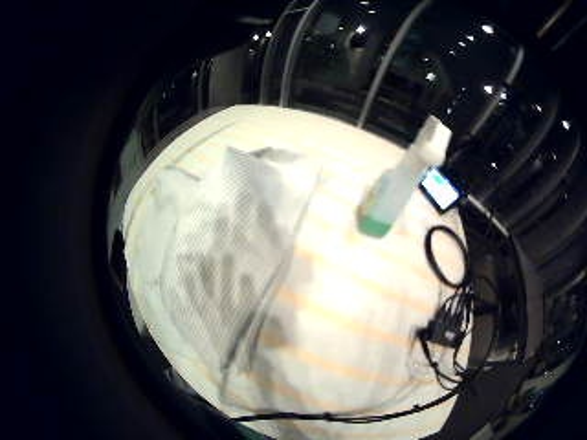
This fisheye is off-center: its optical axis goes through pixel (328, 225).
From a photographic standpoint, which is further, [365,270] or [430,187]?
[430,187]

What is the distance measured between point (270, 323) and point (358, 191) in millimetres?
293

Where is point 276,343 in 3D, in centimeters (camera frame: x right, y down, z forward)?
(-7.0, 15.9, 13.9)

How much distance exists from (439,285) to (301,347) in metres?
0.275

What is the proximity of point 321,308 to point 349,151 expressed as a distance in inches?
15.88

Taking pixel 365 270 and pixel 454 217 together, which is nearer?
pixel 365 270

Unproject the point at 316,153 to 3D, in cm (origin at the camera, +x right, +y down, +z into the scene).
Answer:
(-3.2, -19.4, 34.7)

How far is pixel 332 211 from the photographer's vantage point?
260mm

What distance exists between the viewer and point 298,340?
0.485 ft

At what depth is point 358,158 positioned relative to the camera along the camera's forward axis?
0.372m

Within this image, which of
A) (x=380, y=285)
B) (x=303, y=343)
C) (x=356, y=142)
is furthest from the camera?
(x=356, y=142)

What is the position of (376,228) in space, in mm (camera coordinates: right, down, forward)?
(79, 5, 219)

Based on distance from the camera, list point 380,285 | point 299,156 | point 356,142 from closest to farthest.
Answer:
point 380,285 → point 299,156 → point 356,142

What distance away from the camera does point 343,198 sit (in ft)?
0.922

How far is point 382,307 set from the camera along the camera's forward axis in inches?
7.32

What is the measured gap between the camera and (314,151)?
35.0cm

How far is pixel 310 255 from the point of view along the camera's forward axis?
21.0 cm

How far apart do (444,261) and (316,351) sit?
31.5cm

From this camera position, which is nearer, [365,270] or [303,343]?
[303,343]

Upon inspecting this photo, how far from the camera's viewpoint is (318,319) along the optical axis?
16.7 cm

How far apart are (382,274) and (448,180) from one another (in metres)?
0.306

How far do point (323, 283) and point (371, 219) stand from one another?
121 mm

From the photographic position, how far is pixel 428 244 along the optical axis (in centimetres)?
25.4
